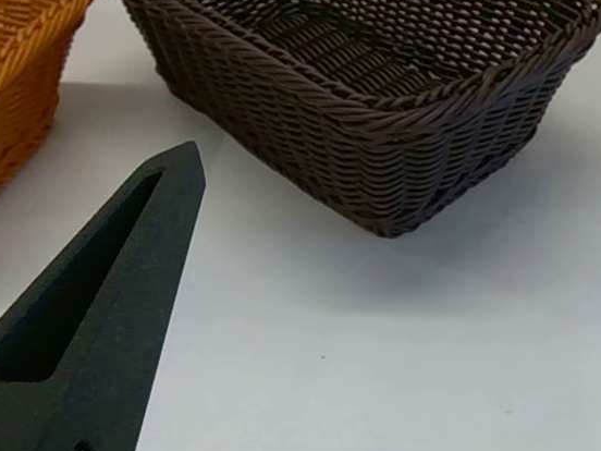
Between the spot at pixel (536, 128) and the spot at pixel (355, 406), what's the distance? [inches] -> 8.1 in
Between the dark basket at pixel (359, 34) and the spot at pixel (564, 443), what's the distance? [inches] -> 13.9 in
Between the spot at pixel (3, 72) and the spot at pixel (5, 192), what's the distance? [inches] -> 3.4 in
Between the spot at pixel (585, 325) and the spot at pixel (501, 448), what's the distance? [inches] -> 3.0 in
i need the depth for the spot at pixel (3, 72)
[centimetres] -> 36.8 cm
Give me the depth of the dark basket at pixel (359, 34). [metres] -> 0.525 m
